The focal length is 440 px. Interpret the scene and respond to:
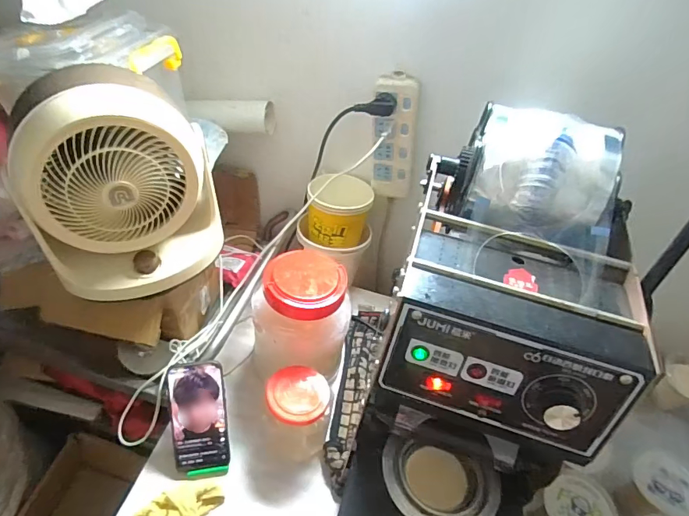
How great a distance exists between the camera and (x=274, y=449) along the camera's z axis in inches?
25.58

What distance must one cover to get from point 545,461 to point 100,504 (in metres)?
0.986

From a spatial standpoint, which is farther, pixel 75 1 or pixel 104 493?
pixel 104 493

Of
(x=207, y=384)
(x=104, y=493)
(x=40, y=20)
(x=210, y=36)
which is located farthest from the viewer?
(x=104, y=493)

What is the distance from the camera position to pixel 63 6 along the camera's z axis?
38.8 centimetres

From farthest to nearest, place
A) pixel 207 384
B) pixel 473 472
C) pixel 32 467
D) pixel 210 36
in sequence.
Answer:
pixel 32 467, pixel 210 36, pixel 207 384, pixel 473 472

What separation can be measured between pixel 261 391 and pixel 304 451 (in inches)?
4.43

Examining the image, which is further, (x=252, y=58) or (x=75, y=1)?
(x=252, y=58)

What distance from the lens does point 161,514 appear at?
0.563 metres

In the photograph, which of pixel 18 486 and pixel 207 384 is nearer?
pixel 207 384

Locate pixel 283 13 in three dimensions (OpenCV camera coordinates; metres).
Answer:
(-0.099, -0.380, 0.718)

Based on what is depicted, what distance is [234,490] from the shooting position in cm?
61.3

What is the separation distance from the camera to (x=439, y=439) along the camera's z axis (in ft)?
1.628

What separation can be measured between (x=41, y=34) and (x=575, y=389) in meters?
0.871

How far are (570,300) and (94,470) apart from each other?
1.077m

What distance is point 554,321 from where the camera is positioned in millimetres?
380

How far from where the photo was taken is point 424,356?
402 millimetres

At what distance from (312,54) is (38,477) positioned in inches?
38.62

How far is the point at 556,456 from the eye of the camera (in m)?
0.473

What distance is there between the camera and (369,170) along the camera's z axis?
0.830 meters

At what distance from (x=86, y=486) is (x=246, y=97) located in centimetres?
94.4

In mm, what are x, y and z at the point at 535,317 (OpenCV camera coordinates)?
(156, 50, 380)

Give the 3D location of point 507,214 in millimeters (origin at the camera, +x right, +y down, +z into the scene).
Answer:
(168, -44, 486)
